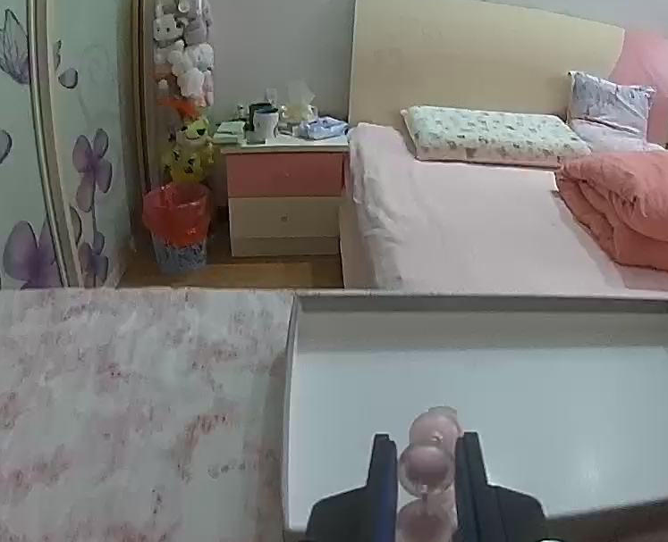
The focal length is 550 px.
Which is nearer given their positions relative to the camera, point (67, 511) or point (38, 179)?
point (67, 511)

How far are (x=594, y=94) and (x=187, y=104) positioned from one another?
1.63 meters

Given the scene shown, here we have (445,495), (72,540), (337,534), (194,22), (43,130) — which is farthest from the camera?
(194,22)

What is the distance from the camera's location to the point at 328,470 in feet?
0.95

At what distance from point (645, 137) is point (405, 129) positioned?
1053mm

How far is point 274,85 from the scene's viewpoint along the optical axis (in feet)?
7.13

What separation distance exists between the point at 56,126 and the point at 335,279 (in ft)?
3.62

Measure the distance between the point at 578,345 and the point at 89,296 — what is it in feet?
1.38

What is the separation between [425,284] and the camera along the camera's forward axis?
1.12 m

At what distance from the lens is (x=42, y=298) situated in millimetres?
460

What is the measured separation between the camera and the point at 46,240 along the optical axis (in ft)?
4.72

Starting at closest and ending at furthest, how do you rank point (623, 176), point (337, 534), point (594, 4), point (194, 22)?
1. point (337, 534)
2. point (623, 176)
3. point (194, 22)
4. point (594, 4)

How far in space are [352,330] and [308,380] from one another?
5.7cm

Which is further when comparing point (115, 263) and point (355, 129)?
point (355, 129)

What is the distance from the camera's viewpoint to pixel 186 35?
1884 mm

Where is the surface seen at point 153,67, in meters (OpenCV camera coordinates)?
(-0.766, -0.839, 2.081)

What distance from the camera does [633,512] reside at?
22.3 centimetres

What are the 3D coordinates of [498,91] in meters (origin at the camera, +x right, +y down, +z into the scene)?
(0.657, -0.758, 2.125)

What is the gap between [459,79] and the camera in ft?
6.91

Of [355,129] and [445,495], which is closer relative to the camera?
[445,495]

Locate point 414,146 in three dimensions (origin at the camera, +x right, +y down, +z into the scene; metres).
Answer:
(0.283, -0.455, 1.955)

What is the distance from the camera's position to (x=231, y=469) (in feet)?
0.97

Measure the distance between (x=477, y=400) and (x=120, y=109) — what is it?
196.9cm
